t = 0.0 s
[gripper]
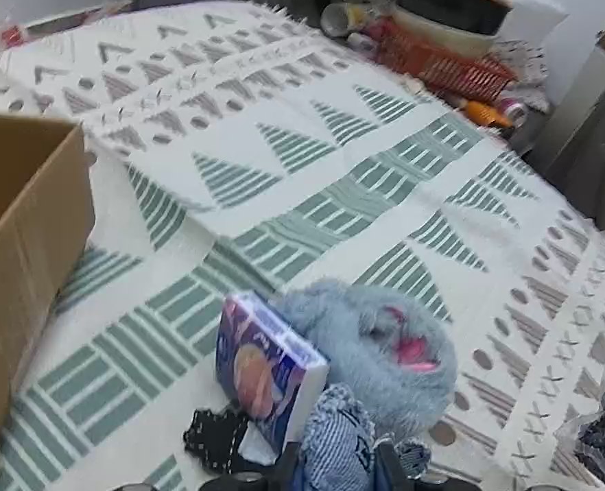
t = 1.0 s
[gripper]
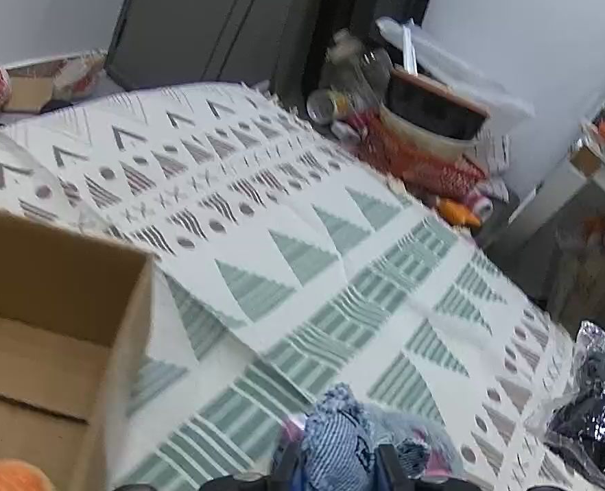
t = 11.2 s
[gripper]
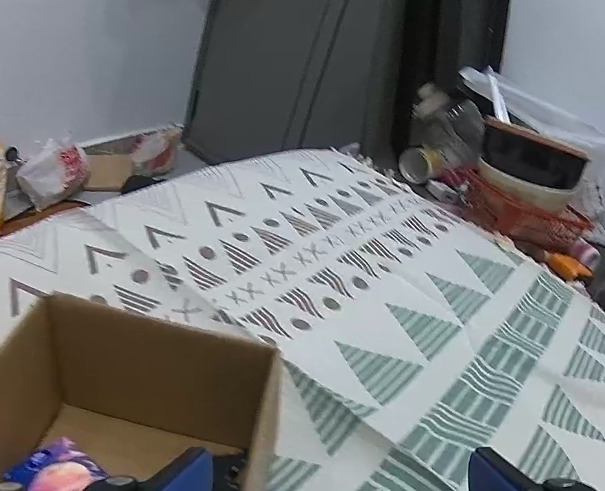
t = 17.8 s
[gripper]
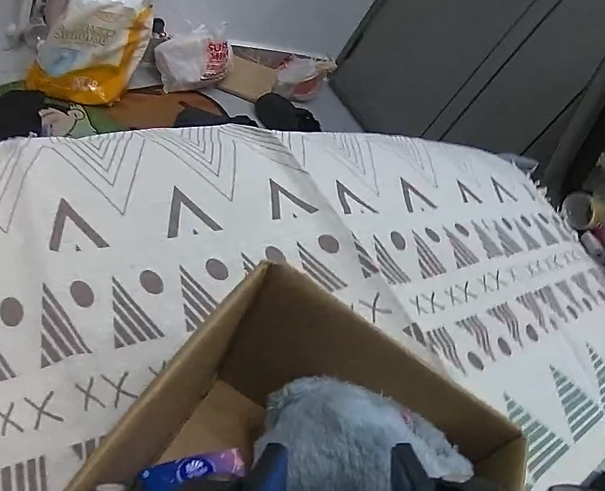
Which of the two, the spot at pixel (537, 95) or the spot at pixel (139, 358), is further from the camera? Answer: Of the spot at pixel (537, 95) and the spot at pixel (139, 358), the one with the larger depth is the spot at pixel (537, 95).
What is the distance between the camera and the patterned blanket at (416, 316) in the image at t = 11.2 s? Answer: The camera sees the patterned blanket at (416, 316) in the image at t = 11.2 s at a depth of 0.496 m.
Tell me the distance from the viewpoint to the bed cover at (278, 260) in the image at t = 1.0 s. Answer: The camera sees the bed cover at (278, 260) in the image at t = 1.0 s at a depth of 0.519 m.
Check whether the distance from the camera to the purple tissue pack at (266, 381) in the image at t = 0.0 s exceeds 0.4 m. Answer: No.
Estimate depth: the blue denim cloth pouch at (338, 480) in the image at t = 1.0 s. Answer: The blue denim cloth pouch at (338, 480) in the image at t = 1.0 s lies at roughly 0.121 m from the camera.
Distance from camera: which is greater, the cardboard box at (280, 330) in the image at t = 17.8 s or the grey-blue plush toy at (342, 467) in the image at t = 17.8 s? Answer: Of the cardboard box at (280, 330) in the image at t = 17.8 s and the grey-blue plush toy at (342, 467) in the image at t = 17.8 s, the more distant from the viewpoint is the cardboard box.
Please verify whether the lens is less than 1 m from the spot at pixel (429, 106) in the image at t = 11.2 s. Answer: Yes.
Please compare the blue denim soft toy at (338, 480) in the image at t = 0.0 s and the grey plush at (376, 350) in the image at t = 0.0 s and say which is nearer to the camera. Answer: Of the blue denim soft toy at (338, 480) in the image at t = 0.0 s and the grey plush at (376, 350) in the image at t = 0.0 s, the lower depth value goes to the blue denim soft toy.
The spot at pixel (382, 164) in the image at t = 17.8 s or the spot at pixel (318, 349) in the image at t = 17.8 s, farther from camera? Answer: Of the pair the spot at pixel (382, 164) in the image at t = 17.8 s and the spot at pixel (318, 349) in the image at t = 17.8 s, the one farther out is the spot at pixel (382, 164) in the image at t = 17.8 s.
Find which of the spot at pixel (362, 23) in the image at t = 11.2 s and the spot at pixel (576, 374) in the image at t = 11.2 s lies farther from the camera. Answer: Of the spot at pixel (362, 23) in the image at t = 11.2 s and the spot at pixel (576, 374) in the image at t = 11.2 s, the more distant from the viewpoint is the spot at pixel (362, 23) in the image at t = 11.2 s.
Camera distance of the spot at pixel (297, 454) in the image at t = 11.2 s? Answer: The spot at pixel (297, 454) in the image at t = 11.2 s lies at roughly 0.336 m from the camera.
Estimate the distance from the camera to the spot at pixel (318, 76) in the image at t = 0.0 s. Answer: In camera coordinates, the spot at pixel (318, 76) in the image at t = 0.0 s has a depth of 0.596 m.
